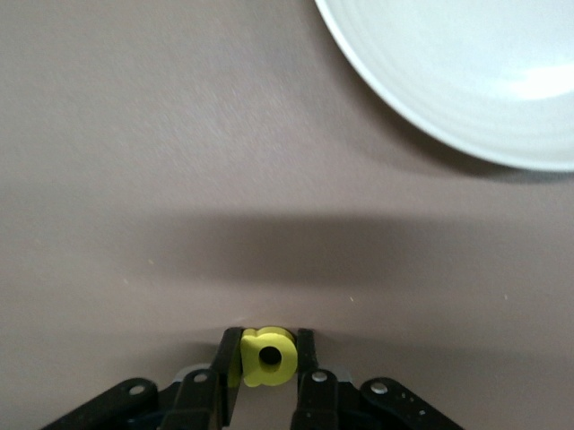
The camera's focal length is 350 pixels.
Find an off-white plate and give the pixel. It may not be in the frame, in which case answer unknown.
<465, 81>
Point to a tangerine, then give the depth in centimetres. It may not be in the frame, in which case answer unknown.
unknown
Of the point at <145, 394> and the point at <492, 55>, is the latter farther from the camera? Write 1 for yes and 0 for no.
1
